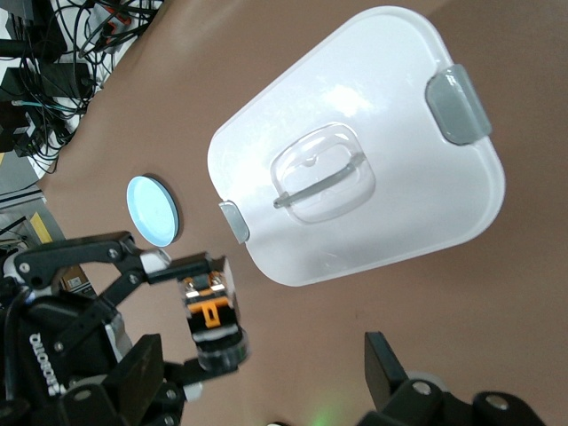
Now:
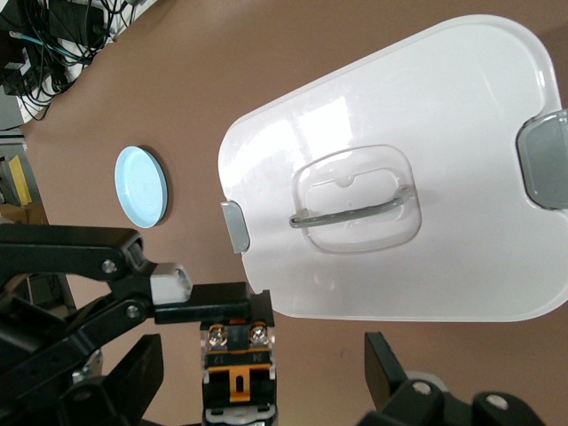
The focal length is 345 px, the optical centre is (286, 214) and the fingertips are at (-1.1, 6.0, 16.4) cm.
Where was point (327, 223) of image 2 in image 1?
[304, 198]
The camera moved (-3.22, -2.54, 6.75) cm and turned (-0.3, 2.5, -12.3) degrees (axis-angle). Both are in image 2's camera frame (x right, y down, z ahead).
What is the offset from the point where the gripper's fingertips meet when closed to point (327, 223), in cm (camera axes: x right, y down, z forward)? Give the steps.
Same point in image 1: (304, 198)
Lens distortion: small
Corrected for the turn = (304, 198) rotated by (0.3, -2.5, 12.3) degrees = (292, 199)
Disparity in x = 292 - 327 = -35 px
Pixels from centre = 292 - 286 = 6 px
Depth = (focal length · move right - pixels from centre · move ahead) / disparity = (345 · (-3.22) - 6 · 6.75) / (-35) = (-1110.9 - 40.5) / (-35) = -1151.4 / (-35) = 32.9 cm
Right of the camera = (x - centre x) · depth / focal length = (327 - 286) · 32.9 / 345 = 3.9 cm
Down from the camera = (y - centre y) · depth / focal length = (223 - 214) · 32.9 / 345 = 0.9 cm
From the fingertips = (right, down, depth) - fingertips = (3.9, 0.9, 32.9) - (-1.1, 6.0, 16.4) = (5.0, -5.1, 16.5) cm
Between the fingers? no
